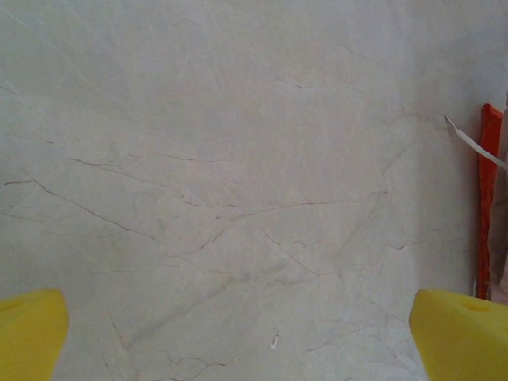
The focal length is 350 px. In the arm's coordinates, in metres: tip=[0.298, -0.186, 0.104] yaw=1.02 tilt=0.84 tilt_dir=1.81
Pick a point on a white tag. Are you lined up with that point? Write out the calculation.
White tag: pixel (473, 142)
Where the gripper would land if lowered vertically: (123, 269)
Gap right in the picture ≈ 0.377 m
Gap up in the picture ≈ 0.103 m
Picture right, in the arm's axes = (cos(yaw), sin(yaw)) = (cos(1.02), sin(1.02)) = (0.523, 0.852)
Picture up, in the arm's axes = (-sin(yaw), cos(yaw)) = (-0.852, 0.523)
Move = gap right × picture right + gap up × picture up = 0.377 × (0.523, 0.852) + 0.103 × (-0.852, 0.523) = (0.109, 0.375) m
New position = tip + move = (0.298, -0.186) + (0.109, 0.375) = (0.407, 0.189) m
Distance to move = √(0.109² + 0.375²) = 0.391 m
Lined up (within 0.02 m)? 0.391 ≥ 0.02, so no
